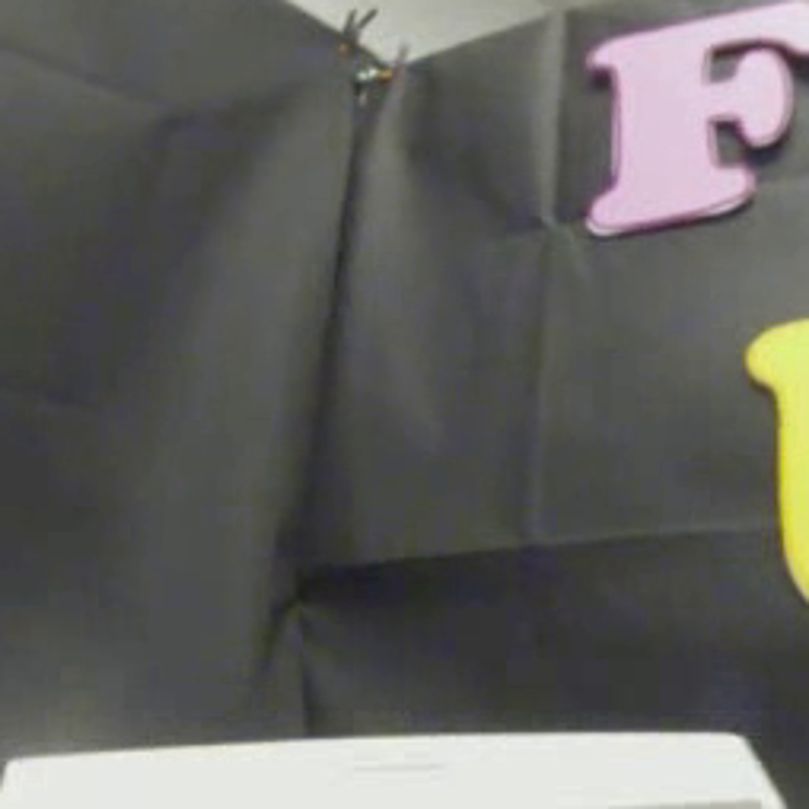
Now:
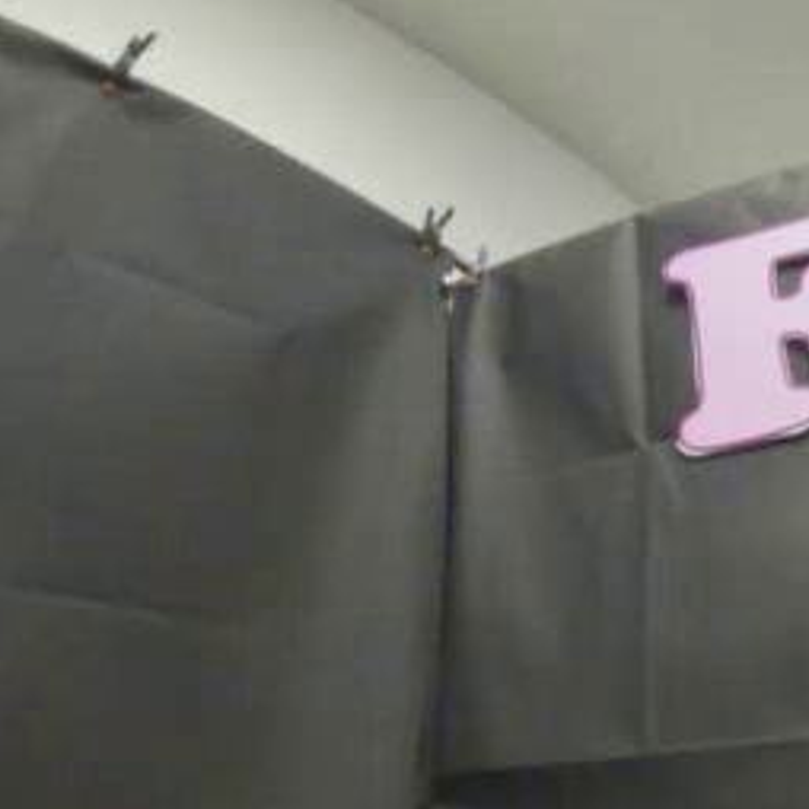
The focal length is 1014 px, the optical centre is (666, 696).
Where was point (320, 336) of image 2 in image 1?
[211, 120]
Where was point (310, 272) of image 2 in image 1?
[207, 58]
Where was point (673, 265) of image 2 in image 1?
[600, 53]
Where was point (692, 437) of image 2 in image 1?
[604, 217]
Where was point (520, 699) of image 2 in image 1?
[394, 486]
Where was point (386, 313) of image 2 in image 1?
[289, 103]
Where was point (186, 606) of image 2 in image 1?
[30, 387]
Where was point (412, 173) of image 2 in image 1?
out of view
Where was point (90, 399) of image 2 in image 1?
out of view
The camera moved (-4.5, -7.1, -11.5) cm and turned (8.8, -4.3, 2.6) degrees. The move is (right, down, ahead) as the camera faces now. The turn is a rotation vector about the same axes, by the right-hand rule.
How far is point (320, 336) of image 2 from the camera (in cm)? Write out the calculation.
Match in image 1: (211, 120)
Lens distortion: too large to triangulate
Depth ≈ 119.1 cm
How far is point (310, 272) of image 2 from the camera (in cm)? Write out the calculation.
Match in image 1: (207, 58)
Lens distortion: too large to triangulate
Depth ≈ 118.2 cm
